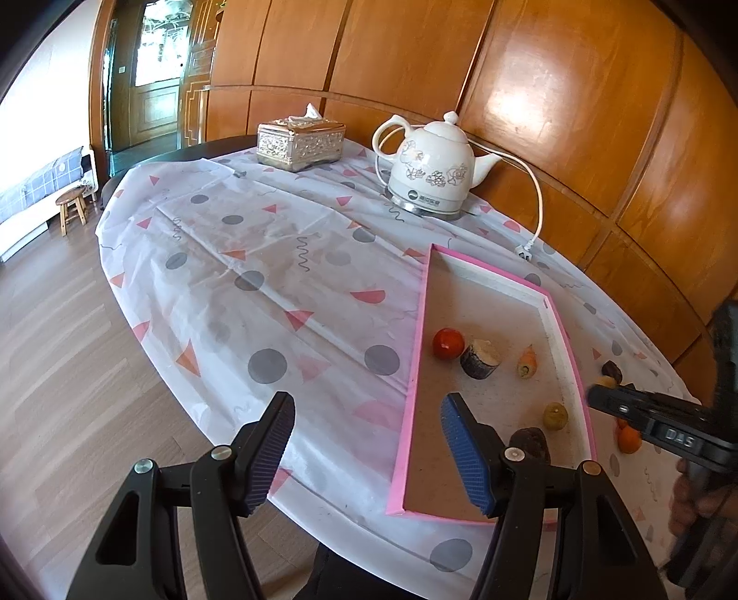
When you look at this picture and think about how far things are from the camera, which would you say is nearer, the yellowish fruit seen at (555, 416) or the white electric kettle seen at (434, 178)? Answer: The yellowish fruit, by the look of it.
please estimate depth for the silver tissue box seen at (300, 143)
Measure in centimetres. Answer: Approximately 46.9cm.
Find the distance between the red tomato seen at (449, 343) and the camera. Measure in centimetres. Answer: The camera is 23.8cm from the red tomato seen at (449, 343).
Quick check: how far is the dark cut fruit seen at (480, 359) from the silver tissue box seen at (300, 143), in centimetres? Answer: Somewhere around 50.6cm.
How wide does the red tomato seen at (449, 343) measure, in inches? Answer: I'd estimate 1.2in.
